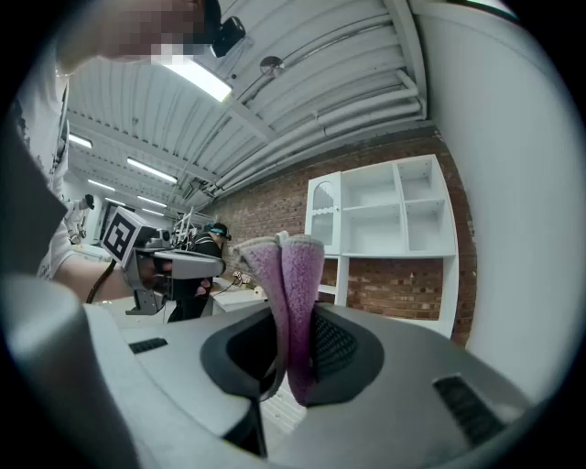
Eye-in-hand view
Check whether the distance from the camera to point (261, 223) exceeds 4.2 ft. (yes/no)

Yes.

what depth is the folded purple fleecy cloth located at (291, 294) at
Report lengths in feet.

0.3

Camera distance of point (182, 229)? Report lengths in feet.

9.3

